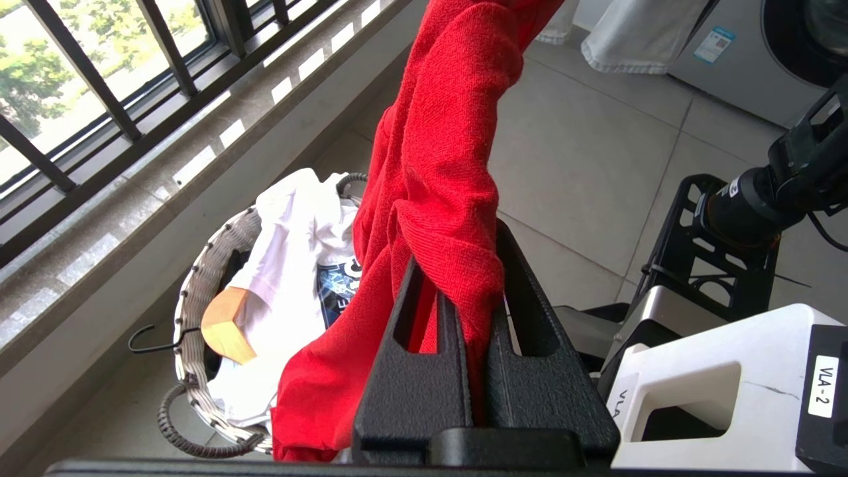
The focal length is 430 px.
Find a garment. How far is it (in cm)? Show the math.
Pixel: (299, 275)
Edges: (246, 425), (328, 178)
Span in pixels = √((328 - 246)² + (425 - 178)²) = 260 px
True span ≈ 37.4 cm
Distance = focal length × true span / span in pixels = 430 × 37.4 / 260 = 61.9 cm
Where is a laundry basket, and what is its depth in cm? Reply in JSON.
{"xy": [234, 237], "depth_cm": 68.6}
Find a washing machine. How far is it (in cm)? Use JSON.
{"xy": [764, 57], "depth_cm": 127.7}
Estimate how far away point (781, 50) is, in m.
1.259
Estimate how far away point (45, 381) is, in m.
0.710
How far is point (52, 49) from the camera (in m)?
0.599
